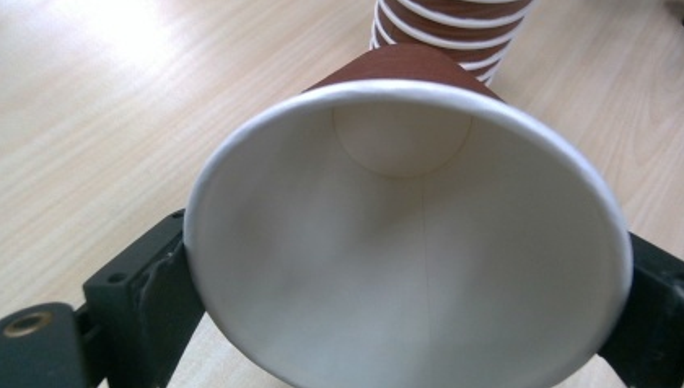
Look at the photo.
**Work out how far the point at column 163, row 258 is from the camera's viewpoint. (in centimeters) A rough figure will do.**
7 centimetres.

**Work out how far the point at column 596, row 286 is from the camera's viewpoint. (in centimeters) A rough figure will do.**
7 centimetres.

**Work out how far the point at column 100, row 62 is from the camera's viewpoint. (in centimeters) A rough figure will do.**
25 centimetres.

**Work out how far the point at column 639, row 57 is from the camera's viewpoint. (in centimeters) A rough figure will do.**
27 centimetres.

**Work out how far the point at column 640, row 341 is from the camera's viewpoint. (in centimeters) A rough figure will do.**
6 centimetres.

